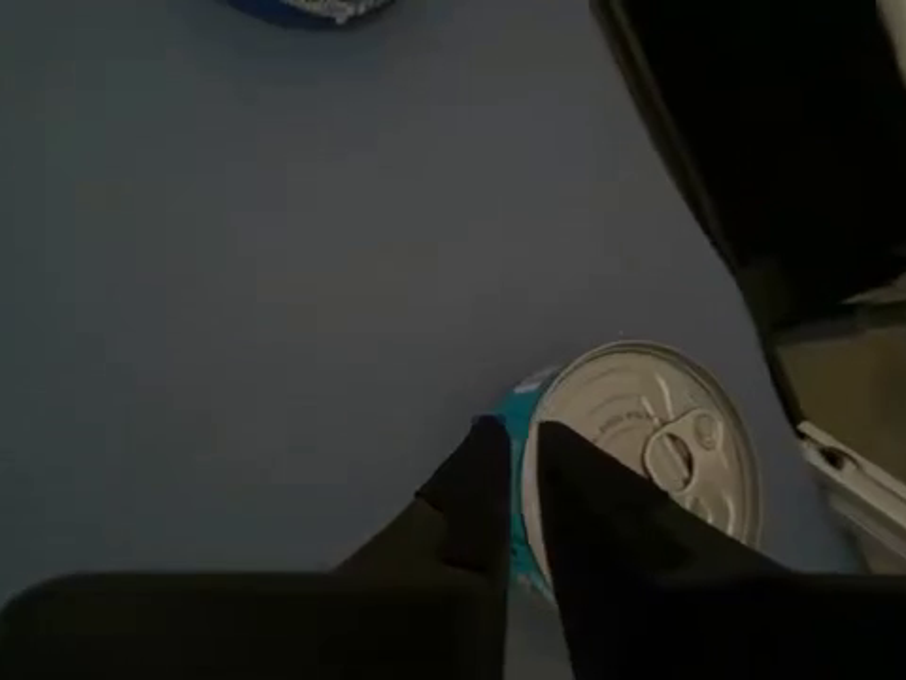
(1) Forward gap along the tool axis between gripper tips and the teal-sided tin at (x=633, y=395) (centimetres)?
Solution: 6.9 cm
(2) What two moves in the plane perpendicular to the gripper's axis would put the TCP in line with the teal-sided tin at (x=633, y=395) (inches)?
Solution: 1.5 in to the right / 0.8 in down
